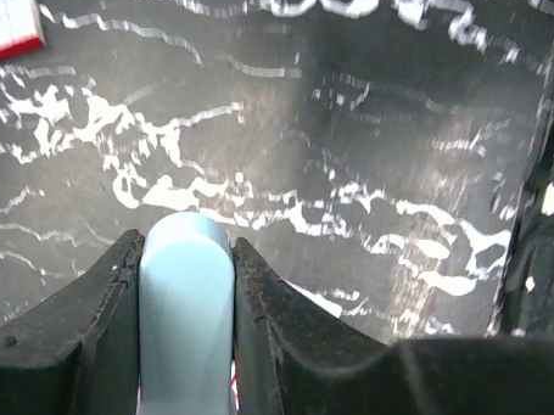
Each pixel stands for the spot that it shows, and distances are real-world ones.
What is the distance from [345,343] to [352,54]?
263mm

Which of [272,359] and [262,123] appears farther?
[262,123]

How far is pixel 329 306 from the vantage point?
29.0 centimetres

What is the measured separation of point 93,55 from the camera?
1.044 feet

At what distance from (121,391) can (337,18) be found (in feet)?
0.896

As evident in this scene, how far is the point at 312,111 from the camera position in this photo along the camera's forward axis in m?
0.309

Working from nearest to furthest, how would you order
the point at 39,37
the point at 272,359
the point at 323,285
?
the point at 272,359
the point at 323,285
the point at 39,37

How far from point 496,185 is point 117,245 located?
23.3 cm

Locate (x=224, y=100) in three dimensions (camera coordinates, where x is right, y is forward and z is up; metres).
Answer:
(-0.032, 0.311, 0.064)

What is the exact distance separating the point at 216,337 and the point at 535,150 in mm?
246

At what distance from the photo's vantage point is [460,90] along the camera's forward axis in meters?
0.310

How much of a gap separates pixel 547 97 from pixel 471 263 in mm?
102

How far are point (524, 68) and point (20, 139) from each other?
0.299 metres

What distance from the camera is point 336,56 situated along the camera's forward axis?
0.315 meters

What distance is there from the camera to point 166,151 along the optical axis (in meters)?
0.306

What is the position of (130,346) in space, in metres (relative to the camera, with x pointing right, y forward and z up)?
(-0.032, 0.112, -0.030)

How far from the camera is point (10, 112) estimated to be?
1.024 ft

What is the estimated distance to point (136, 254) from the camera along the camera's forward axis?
0.122m

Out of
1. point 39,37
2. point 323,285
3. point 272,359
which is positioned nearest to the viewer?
point 272,359

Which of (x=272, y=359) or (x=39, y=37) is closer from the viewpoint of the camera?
(x=272, y=359)

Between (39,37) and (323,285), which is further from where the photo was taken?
(39,37)

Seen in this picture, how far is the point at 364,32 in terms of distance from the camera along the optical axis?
318mm

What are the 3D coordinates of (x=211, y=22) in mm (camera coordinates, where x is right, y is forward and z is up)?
(-41, 321, 115)
